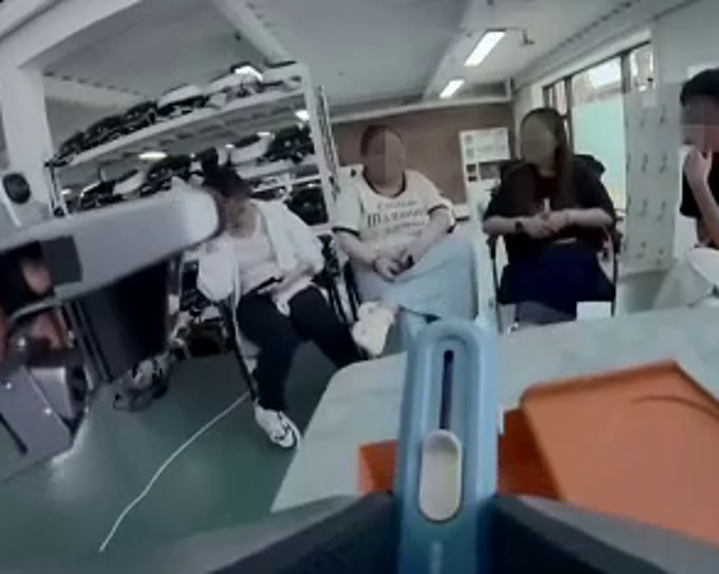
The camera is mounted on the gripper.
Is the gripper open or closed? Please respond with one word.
Closed

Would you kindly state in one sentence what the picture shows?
The picture shows a gripper holding a blue utility knife near a light-coloured table, with several seated people and loaded shelves in the background.

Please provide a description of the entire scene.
A blue utility knife with a pale slider is held upright between the dark fingers of a gripper, in front of a light-coloured table bearing an orange object. Several people are seated beyond the table in an indoor room with a green floor. Shelves filled with black and white equipment stand behind them on the left, and windows are visible on the right.

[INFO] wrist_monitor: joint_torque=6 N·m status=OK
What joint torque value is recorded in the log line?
The recorded joint torque is 6 N·m.

Measure the point at column 617, row 442 to the knife near column 440, row 452, straight line. Tell me briefly.
Close to 0.16 m.

